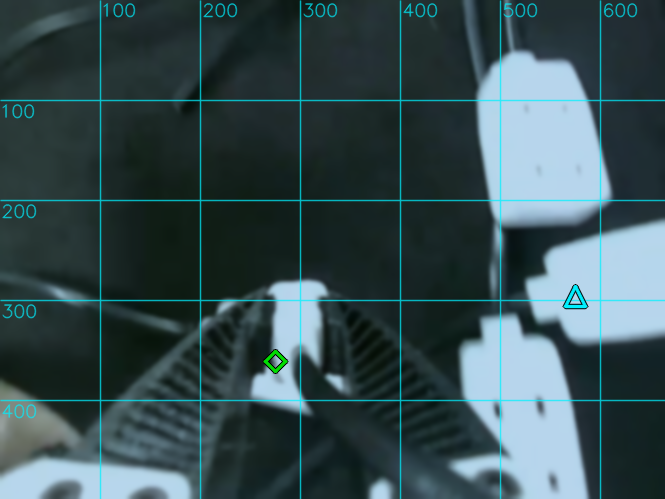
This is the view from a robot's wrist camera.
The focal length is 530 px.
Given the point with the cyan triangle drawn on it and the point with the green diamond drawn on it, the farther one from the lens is the point with the cyan triangle drawn on it.
